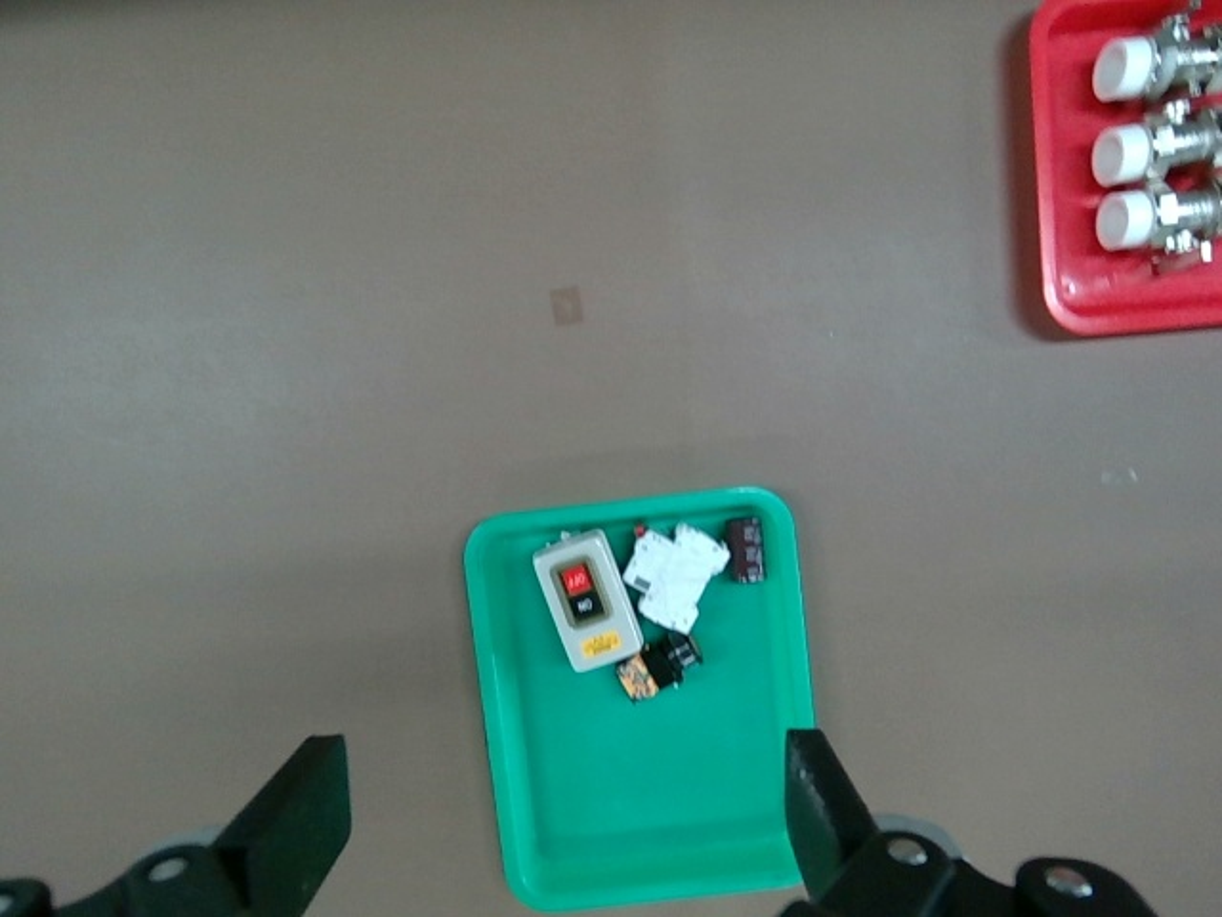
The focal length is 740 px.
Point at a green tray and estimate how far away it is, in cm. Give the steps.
Location: (631, 803)
Edge pixels: (485, 717), (810, 682)
Span in pixels = √((810 - 485)² + (717 - 682)²) = 327 px
Real span ≈ 26.4 cm
Depth = focal length · real span / span in pixels = 740 · 26.4 / 327 = 59.7 cm
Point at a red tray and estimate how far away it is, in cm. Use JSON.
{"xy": [1100, 291], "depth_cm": 59.2}
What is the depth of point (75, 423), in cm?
60.5
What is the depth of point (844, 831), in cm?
11.4
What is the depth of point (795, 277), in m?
0.596
